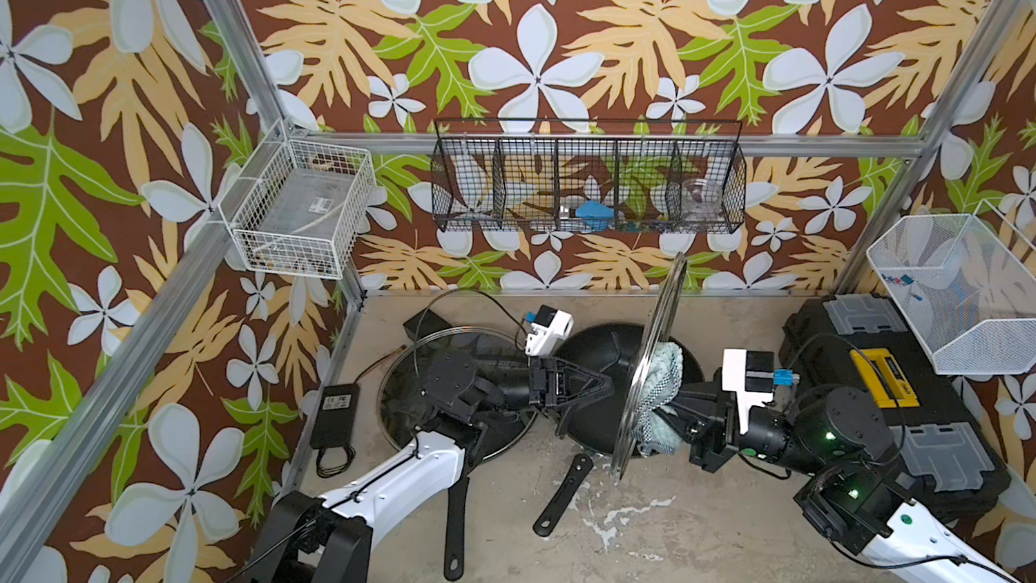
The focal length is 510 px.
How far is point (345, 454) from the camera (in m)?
0.964
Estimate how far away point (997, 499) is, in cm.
79.7
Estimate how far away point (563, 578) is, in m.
0.828
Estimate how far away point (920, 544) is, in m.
0.474
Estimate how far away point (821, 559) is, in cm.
84.9
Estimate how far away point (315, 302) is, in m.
1.091
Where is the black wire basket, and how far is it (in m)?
(561, 177), 0.992 m
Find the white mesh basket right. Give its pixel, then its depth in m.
(980, 299), 0.834 m
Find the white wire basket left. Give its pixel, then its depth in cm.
(301, 209), 87.3 cm
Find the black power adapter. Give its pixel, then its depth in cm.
(336, 418), 100.0 cm
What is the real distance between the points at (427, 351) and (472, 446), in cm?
59.6
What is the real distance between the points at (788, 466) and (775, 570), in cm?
40.1
